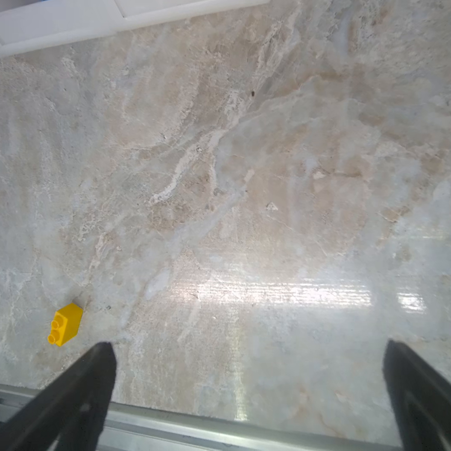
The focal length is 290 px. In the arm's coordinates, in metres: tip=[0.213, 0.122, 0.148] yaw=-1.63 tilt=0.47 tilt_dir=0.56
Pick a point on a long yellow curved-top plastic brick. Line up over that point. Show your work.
Long yellow curved-top plastic brick: at (67, 316)
Where the gripper would land: (299, 246)
Error right in the image: about -0.223 m
Error up in the image: about -0.076 m
Image right, in the arm's axes = (cos(yaw), sin(yaw)) = (cos(-1.63), sin(-1.63)) = (-0.059, -0.998)
Image up, in the arm's axes = (-sin(yaw), cos(yaw)) = (0.998, -0.059)
Move = error right * image right + error up * image up = -0.223 * (-0.059, -0.998) + (-0.076) * (0.998, -0.059) = (-0.063, 0.227) m
New position = tip + move = (0.213, 0.122) + (-0.063, 0.227) = (0.150, 0.349) m
Length of the move = sqrt((-0.063)^2 + 0.227^2) = 0.236 m
Already lined up (within 0.02 m)? 0.236 >= 0.02, so no
